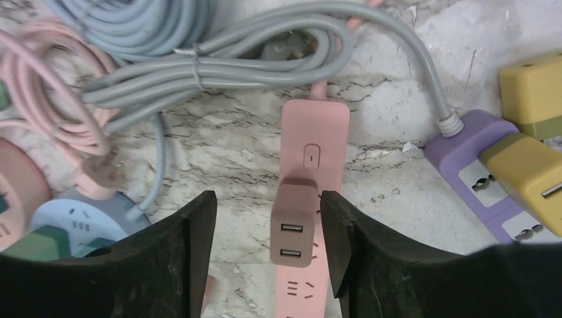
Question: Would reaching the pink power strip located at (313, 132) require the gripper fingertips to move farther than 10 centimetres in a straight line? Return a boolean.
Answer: false

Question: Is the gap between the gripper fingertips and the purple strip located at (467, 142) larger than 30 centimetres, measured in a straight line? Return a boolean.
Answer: false

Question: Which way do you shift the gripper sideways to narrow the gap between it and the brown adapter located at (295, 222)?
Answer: right

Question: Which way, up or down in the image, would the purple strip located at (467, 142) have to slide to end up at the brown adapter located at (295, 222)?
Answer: down

